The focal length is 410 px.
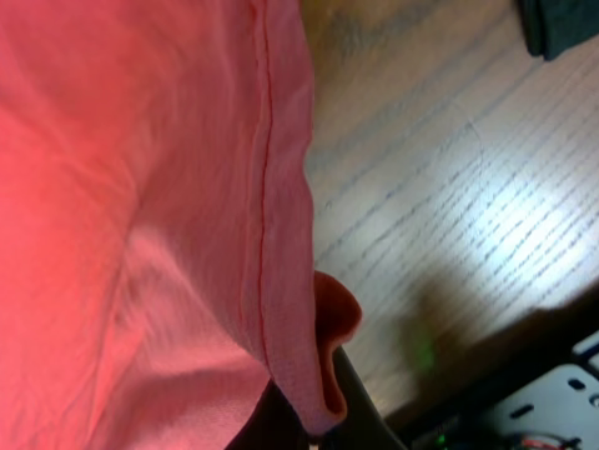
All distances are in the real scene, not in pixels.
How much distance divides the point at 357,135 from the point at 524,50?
82 mm

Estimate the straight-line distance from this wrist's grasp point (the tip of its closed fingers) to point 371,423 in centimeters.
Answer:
3.7

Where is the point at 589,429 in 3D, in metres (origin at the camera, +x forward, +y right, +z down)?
(0.236, 0.174, 0.122)

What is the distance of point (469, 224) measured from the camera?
0.216 m

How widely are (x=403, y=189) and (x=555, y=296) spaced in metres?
0.111

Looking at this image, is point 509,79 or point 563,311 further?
point 563,311

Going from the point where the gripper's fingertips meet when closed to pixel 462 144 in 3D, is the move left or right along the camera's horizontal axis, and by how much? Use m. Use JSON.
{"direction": "right", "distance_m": 0.078}

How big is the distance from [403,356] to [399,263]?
0.244ft

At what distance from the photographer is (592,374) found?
21.6cm

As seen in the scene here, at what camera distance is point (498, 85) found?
0.182 m

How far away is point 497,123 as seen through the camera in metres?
0.190

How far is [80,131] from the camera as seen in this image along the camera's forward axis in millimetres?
230

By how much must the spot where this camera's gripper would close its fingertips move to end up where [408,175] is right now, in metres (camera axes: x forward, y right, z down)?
(0.115, 0.055, -0.060)

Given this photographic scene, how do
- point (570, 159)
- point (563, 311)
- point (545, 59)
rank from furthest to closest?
1. point (563, 311)
2. point (570, 159)
3. point (545, 59)

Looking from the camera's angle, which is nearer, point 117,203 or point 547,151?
point 547,151

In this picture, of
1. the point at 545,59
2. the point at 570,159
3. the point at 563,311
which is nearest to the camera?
the point at 545,59

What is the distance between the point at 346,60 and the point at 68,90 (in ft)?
0.493

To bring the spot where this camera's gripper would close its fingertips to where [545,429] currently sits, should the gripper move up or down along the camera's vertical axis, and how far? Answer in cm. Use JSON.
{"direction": "down", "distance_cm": 9.1}

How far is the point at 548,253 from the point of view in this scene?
0.707 ft

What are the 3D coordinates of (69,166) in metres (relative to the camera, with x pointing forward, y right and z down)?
(0.240, -0.135, -0.034)

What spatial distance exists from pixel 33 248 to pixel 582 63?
320mm

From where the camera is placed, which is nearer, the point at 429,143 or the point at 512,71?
the point at 512,71

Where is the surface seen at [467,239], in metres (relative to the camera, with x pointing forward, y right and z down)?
(0.221, 0.093, 0.008)

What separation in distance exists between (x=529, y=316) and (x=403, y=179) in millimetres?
117

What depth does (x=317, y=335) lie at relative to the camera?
9.0 cm

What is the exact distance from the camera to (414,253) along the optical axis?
0.230 metres

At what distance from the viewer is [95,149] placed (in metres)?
0.233
